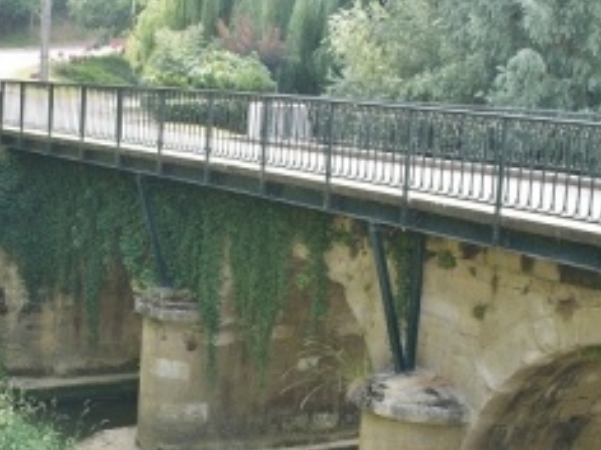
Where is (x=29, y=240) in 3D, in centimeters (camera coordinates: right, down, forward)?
(-483, 27, 2285)

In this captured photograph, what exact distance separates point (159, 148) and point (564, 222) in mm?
7542

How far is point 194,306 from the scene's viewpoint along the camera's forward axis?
18.8m

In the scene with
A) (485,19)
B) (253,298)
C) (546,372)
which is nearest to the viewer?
(546,372)

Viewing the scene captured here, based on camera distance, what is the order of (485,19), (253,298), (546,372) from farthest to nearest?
1. (485,19)
2. (253,298)
3. (546,372)

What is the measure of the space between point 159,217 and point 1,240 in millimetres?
4722

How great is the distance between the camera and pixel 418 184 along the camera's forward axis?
45.0 feet

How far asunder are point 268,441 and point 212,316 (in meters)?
2.29

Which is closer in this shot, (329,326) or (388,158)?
(388,158)

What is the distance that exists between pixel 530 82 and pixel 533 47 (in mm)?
1122

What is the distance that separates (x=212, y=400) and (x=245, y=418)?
0.65 meters

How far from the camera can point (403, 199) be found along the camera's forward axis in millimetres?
13182

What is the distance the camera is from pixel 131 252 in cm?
2003

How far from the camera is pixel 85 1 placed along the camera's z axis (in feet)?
163

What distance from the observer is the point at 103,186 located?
21136 mm

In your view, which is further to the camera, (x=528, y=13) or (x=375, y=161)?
(x=528, y=13)

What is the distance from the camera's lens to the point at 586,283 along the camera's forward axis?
1230 cm

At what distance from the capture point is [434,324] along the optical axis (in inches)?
564

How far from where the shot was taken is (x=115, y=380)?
2333 centimetres

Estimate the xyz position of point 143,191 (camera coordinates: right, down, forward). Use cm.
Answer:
(-230, -49, 1895)

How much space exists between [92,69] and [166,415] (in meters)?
21.6

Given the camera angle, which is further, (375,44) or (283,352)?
(375,44)

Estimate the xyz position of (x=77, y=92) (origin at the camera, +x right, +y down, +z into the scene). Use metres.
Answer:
(-3.54, -2.11, 20.49)
